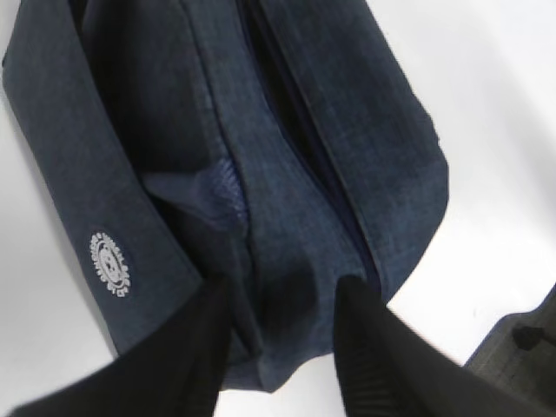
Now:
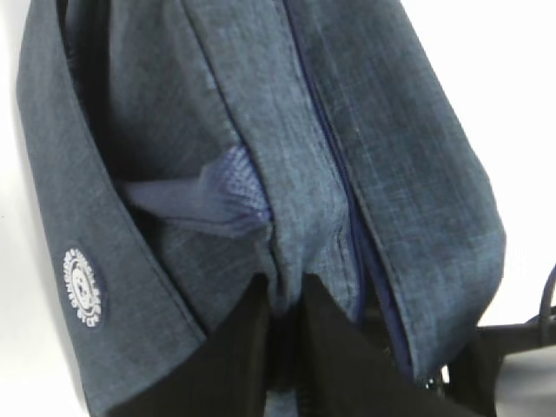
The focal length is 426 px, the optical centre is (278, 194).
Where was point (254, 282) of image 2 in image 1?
moved
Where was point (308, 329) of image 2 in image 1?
on the gripper
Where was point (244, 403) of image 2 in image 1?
on the gripper
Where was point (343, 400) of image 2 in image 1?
on the gripper
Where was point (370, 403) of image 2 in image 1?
on the gripper
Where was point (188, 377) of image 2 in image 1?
on the gripper
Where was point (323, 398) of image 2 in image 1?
on the gripper
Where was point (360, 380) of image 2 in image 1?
on the gripper
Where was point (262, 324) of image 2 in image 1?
on the gripper
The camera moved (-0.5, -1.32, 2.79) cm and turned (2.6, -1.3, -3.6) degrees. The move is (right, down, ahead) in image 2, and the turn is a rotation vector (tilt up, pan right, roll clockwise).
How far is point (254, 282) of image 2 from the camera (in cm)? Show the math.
Match in image 1: it moved, so can't triangulate
Depth by eye: about 10.9 cm
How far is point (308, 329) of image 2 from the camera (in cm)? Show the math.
Match in image 1: it moves with the camera, so can't triangulate
Depth by eye: about 8.8 cm
